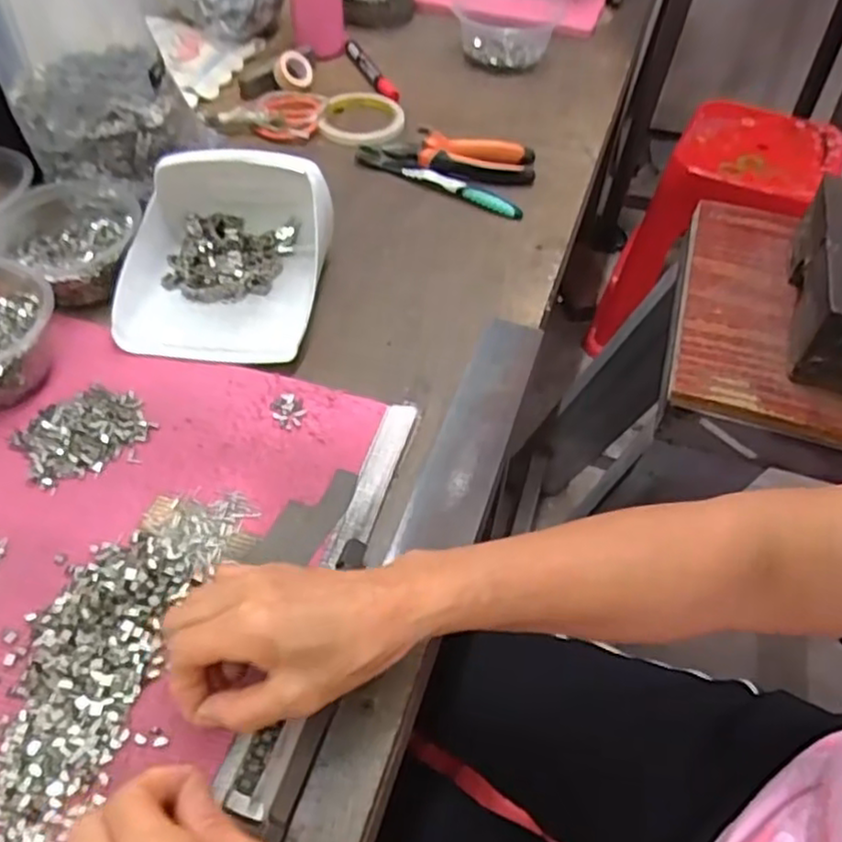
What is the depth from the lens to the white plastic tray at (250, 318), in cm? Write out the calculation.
Edges: (125, 257), (326, 257)
Real size parallel to the image plane ≈ 15.9 cm
Size in the image = 326 - 125 = 201 px
Focal length ≈ 710 px
Distance from the camera = focal length · real size / size in the image = 710 · 15.9 / 201 = 56.2 cm
